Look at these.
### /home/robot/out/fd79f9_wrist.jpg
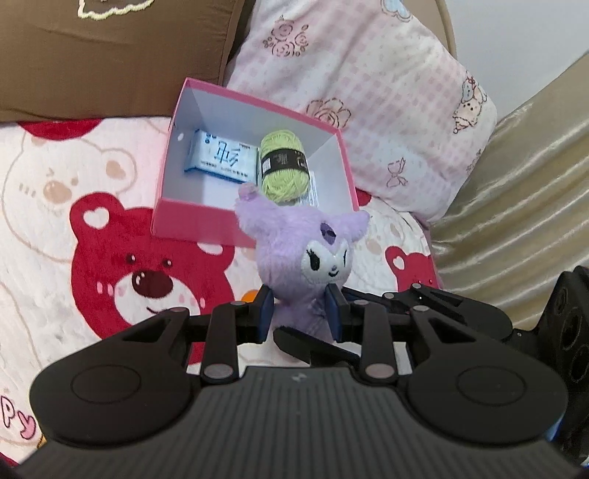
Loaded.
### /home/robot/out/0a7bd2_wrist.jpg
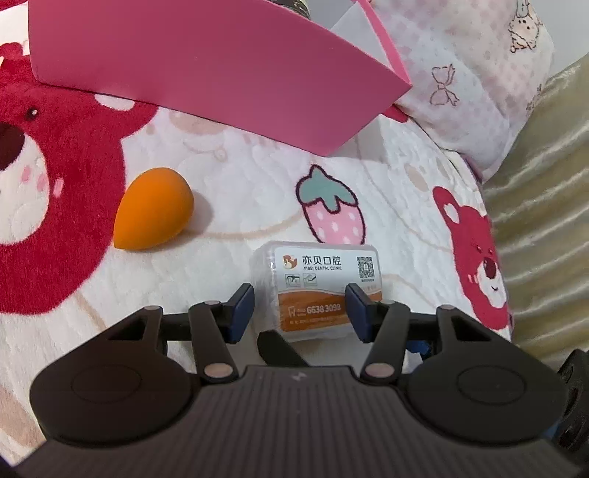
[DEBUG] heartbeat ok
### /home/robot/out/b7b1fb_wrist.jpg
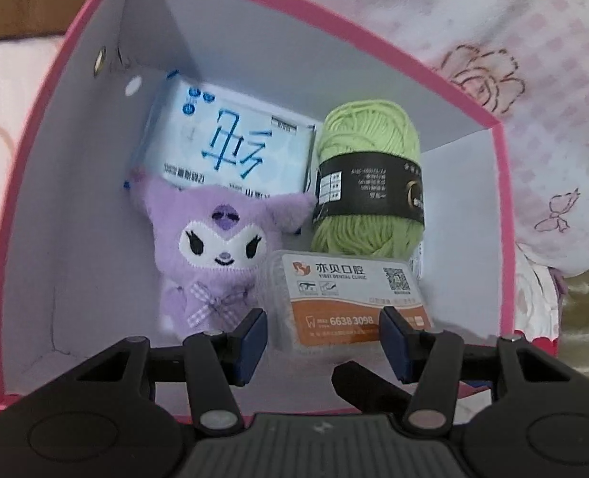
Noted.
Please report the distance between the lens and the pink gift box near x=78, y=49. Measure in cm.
12.7
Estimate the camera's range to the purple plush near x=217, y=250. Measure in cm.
20.9
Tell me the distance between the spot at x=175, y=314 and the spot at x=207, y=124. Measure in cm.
12.9
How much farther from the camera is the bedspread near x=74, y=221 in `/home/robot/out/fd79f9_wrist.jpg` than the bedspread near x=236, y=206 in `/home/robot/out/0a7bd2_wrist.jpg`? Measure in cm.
10.0
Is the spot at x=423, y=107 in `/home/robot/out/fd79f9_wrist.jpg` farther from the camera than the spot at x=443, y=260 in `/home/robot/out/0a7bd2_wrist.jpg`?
Yes
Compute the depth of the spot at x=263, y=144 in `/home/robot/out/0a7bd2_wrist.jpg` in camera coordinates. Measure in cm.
24.1
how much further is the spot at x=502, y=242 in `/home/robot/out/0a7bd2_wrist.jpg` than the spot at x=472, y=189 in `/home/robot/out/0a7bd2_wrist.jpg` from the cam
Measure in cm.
21.9
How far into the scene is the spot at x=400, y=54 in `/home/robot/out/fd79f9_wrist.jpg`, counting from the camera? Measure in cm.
44.3
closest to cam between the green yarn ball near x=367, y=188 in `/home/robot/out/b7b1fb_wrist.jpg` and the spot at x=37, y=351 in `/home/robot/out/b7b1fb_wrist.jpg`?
spot at x=37, y=351 in `/home/robot/out/b7b1fb_wrist.jpg`
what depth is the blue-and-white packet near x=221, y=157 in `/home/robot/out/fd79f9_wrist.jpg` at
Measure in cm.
46.0
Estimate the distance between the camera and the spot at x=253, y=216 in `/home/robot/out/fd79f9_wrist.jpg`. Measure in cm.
16.5
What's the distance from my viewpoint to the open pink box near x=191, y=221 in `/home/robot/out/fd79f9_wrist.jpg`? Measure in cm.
33.6
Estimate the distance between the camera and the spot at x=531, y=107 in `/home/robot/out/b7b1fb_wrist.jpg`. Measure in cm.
28.4
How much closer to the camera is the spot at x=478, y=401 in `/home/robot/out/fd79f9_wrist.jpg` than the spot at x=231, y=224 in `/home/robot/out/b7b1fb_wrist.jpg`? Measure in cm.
16.8
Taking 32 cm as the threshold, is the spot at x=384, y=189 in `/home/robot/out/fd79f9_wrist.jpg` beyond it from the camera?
Yes
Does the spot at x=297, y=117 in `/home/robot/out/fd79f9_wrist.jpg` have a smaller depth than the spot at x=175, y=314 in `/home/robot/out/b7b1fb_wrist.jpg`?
No
